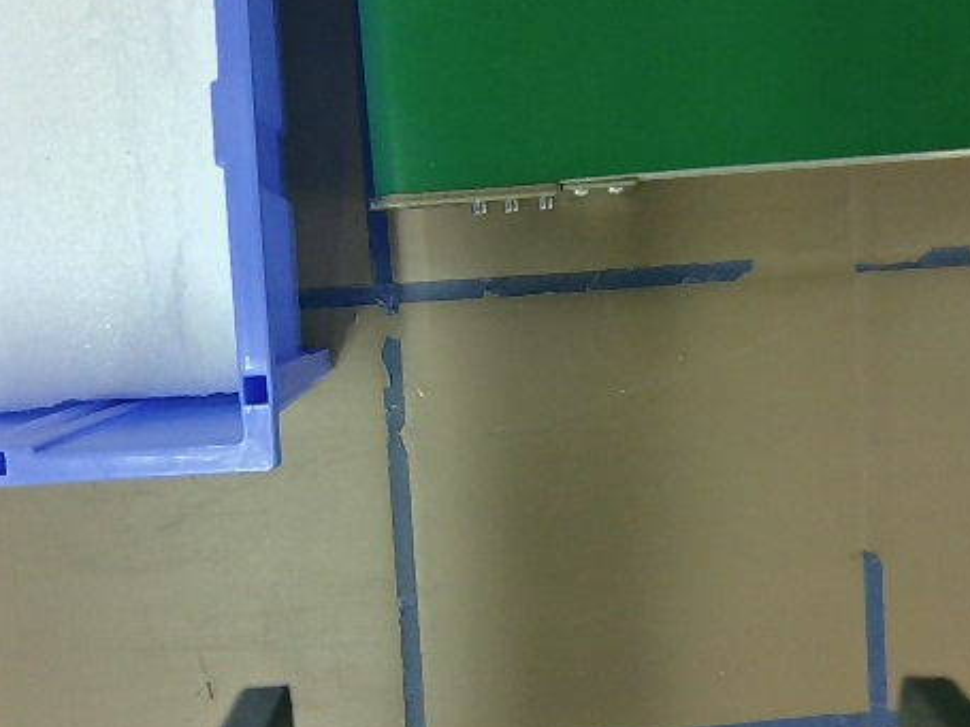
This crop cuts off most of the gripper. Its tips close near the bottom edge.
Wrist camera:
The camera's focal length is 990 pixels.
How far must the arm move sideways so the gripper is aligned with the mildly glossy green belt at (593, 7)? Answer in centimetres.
Maybe 2.2 centimetres to the right.
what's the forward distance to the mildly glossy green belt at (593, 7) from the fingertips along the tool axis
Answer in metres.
Estimated 0.275 metres.
